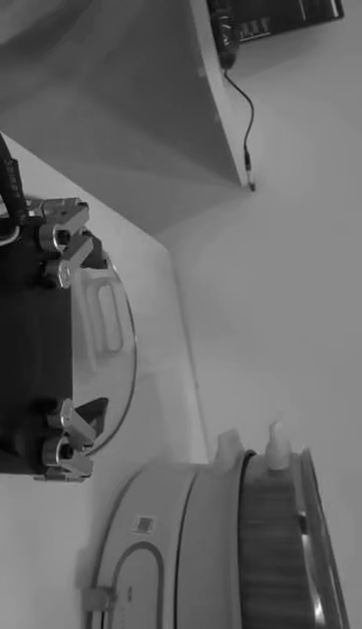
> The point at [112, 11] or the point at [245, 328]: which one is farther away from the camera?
The point at [112, 11].
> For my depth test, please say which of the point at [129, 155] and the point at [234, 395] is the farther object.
The point at [129, 155].
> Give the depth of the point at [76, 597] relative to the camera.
28.7 centimetres.
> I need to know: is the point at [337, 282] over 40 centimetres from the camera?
Yes.
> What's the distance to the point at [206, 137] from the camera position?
75.3 centimetres.
